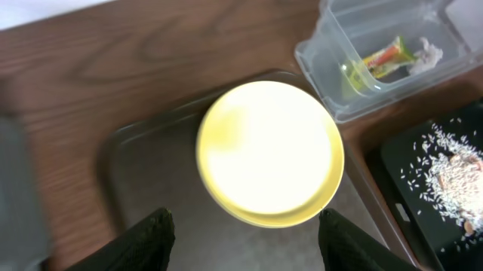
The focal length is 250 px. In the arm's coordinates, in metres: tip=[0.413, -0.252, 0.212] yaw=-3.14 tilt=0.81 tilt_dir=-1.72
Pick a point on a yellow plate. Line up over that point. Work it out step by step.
Yellow plate: pixel (270, 150)
Where the gripper would land: (214, 221)
Error right in the image ~ 0.069 m
Error up in the image ~ 0.089 m
Image right, in the arm's axes = (cos(yaw), sin(yaw)) = (cos(-3.14), sin(-3.14)) = (-1.000, -0.002)
Image up, in the arm's axes = (-sin(yaw), cos(yaw)) = (0.002, -1.000)
Move = error right * image right + error up * image up = 0.069 * (-1.000, -0.002) + 0.089 * (0.002, -1.000) = (-0.069, -0.089) m
New position = tip + move = (0.413, -0.252) + (-0.069, -0.089) = (0.344, -0.341) m
Length of the move = sqrt((-0.069)**2 + (-0.089)**2) = 0.113 m
Lined up before moving (within 0.02 m)? 0.113 >= 0.02, so no
